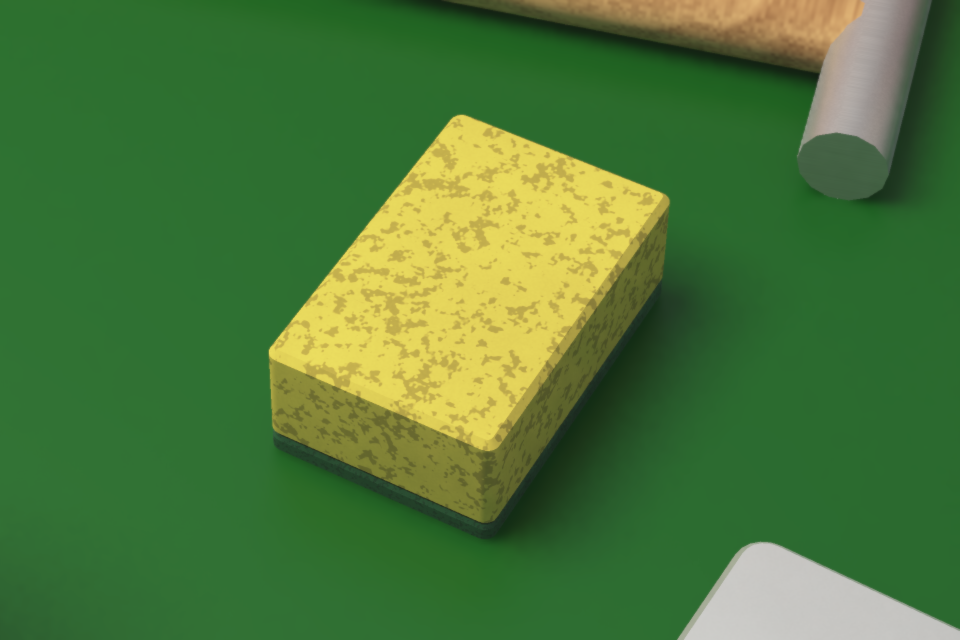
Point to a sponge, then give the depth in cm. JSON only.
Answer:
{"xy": [468, 324], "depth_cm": 80.2}

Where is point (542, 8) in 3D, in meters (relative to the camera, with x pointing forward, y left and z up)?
(0.925, -0.019, 0.095)

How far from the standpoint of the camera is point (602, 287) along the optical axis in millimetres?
812

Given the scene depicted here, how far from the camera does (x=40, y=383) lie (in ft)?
2.748

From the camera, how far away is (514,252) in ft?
2.688

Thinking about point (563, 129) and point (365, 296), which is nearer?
point (365, 296)

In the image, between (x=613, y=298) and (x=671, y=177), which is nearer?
(x=613, y=298)

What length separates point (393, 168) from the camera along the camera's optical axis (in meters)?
0.896

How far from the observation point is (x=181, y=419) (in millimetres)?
830

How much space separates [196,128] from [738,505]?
20.9 cm

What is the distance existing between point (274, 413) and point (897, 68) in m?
0.220

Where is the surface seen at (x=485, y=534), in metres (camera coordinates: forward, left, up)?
(0.802, -0.001, -0.057)

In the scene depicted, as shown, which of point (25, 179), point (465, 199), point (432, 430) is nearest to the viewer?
point (432, 430)

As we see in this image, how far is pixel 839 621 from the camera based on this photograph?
77.4 centimetres

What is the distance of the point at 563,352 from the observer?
2.619 feet

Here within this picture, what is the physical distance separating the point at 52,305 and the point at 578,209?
0.499ft

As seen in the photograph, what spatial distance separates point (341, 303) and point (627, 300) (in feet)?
0.270

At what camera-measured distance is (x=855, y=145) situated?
874 millimetres
